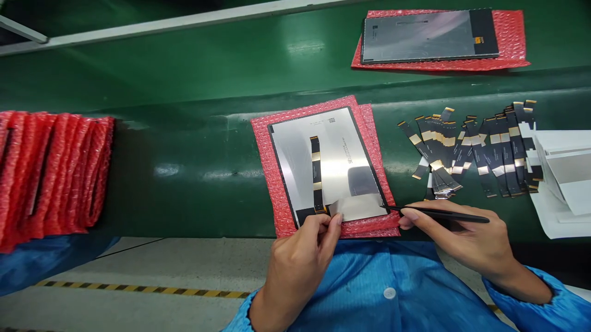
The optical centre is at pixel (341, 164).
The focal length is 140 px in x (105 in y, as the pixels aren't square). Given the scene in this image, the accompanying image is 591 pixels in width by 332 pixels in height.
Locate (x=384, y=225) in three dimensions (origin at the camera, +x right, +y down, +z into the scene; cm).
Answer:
(6.4, 12.1, 21.5)

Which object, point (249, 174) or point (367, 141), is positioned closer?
point (367, 141)

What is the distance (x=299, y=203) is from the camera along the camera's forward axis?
231 mm

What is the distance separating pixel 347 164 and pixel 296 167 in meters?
0.086

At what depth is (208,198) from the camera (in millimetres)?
260

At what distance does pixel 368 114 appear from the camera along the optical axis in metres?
0.245

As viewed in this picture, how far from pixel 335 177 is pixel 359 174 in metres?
0.037

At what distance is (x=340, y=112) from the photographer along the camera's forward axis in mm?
242

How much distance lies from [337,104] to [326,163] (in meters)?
0.137

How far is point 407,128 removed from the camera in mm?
241

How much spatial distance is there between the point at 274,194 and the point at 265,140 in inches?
4.92

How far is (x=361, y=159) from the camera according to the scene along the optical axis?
0.229 m

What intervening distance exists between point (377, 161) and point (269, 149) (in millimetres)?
185

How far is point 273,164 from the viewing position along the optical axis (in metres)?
0.245

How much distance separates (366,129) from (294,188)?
175 millimetres

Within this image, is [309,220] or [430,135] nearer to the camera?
[309,220]

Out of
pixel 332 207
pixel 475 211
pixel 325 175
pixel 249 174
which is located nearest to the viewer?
pixel 475 211

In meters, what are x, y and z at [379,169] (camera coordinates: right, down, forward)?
(0.060, 0.009, 0.227)

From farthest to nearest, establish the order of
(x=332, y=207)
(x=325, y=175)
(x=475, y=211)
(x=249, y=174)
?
1. (x=249, y=174)
2. (x=325, y=175)
3. (x=332, y=207)
4. (x=475, y=211)

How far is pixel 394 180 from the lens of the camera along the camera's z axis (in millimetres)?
233

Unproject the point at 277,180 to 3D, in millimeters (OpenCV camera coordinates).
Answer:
(-107, 35, 243)

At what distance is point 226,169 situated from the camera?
0.266 m

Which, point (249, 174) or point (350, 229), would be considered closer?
point (350, 229)
